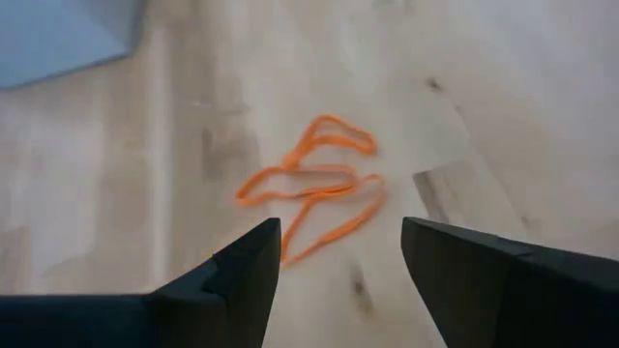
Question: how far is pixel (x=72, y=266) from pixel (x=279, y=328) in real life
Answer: 161 millimeters

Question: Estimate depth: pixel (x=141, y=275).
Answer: 206 millimeters

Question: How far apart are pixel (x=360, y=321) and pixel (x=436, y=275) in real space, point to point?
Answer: 101 millimeters

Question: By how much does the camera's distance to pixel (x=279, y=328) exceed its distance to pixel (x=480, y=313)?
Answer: 112 millimeters

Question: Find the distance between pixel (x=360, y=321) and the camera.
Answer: 166 millimeters

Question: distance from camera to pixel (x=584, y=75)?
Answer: 191 millimeters

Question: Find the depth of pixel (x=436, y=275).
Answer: 79 millimeters

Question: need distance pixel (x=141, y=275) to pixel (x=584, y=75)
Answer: 308 millimeters

